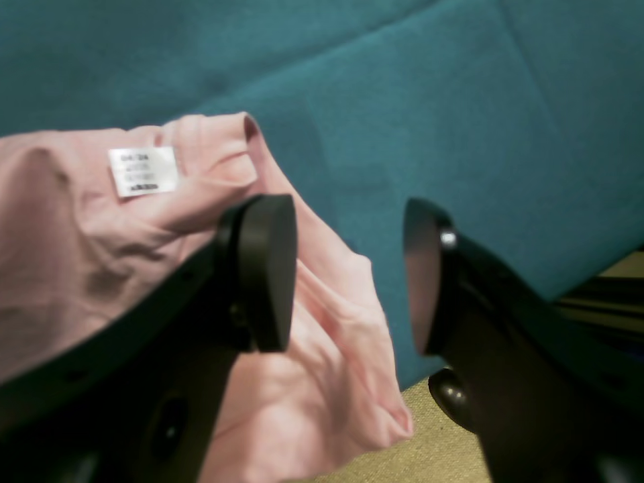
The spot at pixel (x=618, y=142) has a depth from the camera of 20 centimetres.
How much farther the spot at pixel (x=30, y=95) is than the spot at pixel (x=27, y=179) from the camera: 4 centimetres.
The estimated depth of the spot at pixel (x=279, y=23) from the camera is 19 centimetres.
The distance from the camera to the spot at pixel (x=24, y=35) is 18 centimetres.
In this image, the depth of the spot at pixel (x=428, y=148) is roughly 19 centimetres.
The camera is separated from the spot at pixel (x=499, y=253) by 19 centimetres.
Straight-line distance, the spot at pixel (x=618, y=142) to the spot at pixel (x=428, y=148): 11 centimetres.
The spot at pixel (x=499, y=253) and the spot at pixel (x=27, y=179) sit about 21 centimetres from each other.
